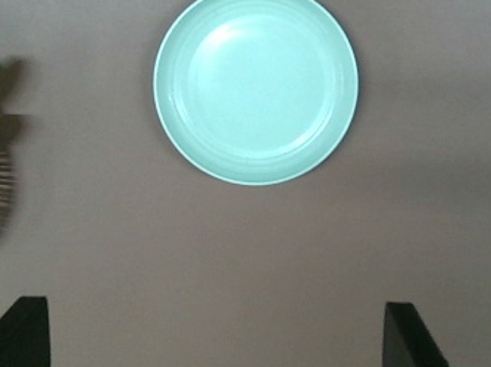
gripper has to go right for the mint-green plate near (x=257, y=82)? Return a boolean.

true

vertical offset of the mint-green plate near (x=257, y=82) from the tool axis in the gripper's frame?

up by 6.3 centimeters

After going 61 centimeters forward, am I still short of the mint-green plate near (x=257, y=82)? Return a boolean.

false

